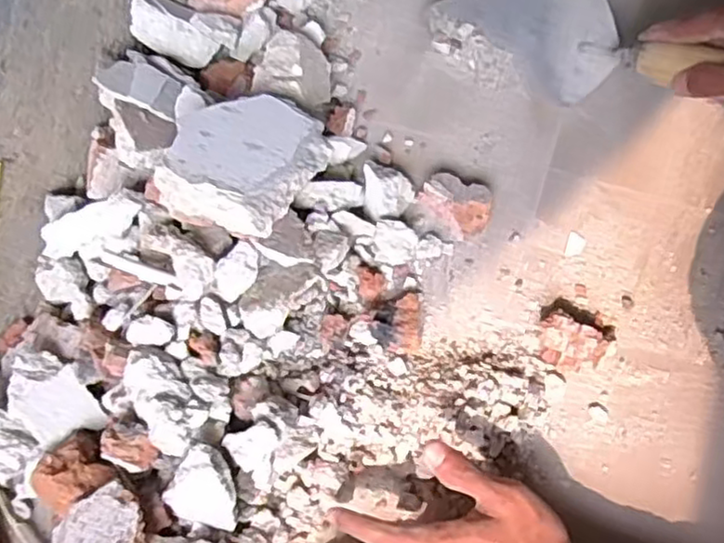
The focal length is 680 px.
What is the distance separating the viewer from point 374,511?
1.507 ft

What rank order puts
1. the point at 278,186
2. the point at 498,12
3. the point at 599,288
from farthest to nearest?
1. the point at 498,12
2. the point at 599,288
3. the point at 278,186

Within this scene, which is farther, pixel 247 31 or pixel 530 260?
pixel 247 31

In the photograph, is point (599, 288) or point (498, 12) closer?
point (599, 288)

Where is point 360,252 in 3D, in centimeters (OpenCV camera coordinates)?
(0.0, -1.4, 52.1)

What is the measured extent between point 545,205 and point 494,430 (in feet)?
0.588

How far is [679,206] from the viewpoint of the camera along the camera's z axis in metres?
0.511

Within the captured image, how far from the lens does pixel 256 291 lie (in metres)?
0.464

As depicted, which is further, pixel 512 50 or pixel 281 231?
pixel 512 50

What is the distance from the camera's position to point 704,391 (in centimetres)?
46.1

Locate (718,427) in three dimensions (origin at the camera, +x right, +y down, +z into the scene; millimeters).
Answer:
(249, 109, 451)

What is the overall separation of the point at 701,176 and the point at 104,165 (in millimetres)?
450

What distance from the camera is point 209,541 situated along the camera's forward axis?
0.434 meters

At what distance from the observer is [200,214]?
43.1cm

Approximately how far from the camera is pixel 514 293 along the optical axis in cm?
50.3

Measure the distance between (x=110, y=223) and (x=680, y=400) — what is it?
1.385 ft

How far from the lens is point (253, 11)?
1.885ft

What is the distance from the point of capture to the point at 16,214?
509 mm

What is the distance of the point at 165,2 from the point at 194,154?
0.624 ft

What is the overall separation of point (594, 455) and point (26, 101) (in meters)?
0.455

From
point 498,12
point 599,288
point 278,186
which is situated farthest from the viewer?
point 498,12

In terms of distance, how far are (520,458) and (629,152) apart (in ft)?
0.848

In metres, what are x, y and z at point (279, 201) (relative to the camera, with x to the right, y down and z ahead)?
(-0.050, -0.044, 0.435)
